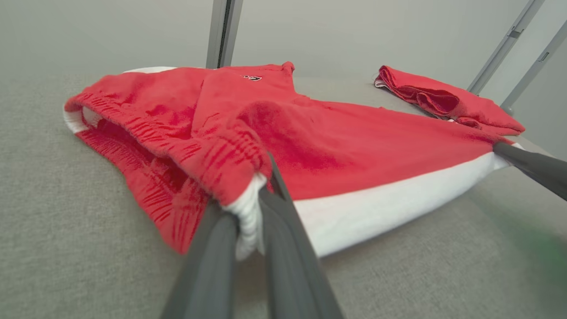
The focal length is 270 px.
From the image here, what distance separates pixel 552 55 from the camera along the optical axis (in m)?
1.10

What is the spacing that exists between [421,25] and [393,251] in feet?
2.87

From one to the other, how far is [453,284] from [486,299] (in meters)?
0.03

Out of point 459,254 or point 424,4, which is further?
point 424,4

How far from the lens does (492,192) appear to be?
302mm

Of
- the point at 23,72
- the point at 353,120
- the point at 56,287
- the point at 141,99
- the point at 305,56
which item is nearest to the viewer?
the point at 56,287

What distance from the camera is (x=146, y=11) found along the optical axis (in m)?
0.51

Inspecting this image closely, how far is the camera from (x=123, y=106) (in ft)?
0.60

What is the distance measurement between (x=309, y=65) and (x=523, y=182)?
566mm

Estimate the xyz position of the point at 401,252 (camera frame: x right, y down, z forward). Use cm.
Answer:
(8.3, 6.5, 20.3)

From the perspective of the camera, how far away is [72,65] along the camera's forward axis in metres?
0.51

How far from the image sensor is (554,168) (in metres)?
0.22

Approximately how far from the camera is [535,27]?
3.533ft

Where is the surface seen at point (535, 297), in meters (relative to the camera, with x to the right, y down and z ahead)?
(0.187, 0.102, 0.216)

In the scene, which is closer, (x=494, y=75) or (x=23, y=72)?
(x=23, y=72)

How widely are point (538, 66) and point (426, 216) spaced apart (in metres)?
1.31

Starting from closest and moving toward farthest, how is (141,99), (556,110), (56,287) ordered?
(56,287)
(141,99)
(556,110)

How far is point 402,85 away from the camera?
45.9 centimetres

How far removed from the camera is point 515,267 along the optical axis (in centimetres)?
23.1

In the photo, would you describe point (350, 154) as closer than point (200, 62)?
Yes

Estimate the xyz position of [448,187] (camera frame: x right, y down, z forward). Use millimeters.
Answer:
(121, 20, 212)

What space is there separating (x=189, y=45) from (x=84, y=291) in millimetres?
584

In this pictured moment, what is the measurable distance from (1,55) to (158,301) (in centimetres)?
64.1
